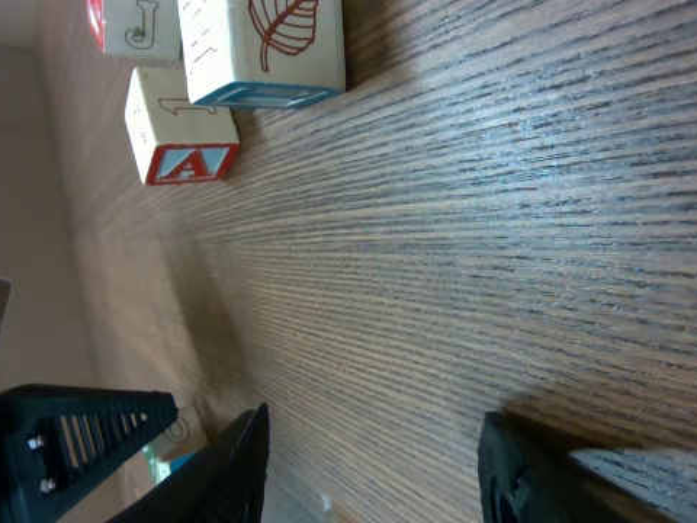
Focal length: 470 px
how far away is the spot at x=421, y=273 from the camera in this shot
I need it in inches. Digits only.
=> 4.1
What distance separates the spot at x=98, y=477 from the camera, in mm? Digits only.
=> 236
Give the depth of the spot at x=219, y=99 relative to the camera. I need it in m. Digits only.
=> 0.116
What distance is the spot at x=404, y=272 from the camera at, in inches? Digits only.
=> 4.3
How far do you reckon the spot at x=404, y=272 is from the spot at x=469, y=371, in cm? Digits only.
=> 2.6
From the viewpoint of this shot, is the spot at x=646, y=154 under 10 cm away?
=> yes
